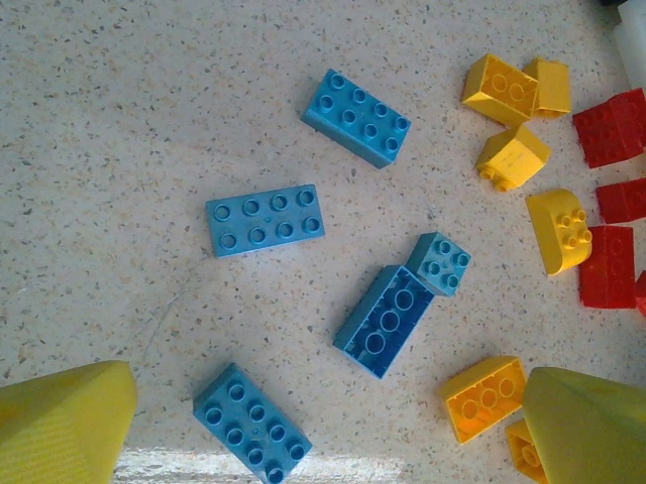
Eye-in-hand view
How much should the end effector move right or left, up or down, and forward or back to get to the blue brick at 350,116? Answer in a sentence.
Travel 1cm to the right, 3cm up and 18cm forward.
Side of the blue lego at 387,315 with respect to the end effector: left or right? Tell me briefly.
Should be right.
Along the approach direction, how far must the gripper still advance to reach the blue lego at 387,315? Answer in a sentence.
I'd say 13cm.
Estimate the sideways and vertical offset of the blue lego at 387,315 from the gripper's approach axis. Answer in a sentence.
In the end effector's frame, pointing the fingers straight at the blue lego at 387,315 calls for a shift of 4cm to the right and 8cm down.
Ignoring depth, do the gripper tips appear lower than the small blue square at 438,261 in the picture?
Yes.
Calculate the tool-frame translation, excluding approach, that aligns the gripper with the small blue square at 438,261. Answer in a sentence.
The in-plane displacement from the gripper axis to the small blue square at 438,261 amounts to 7cm to the right and 5cm down.
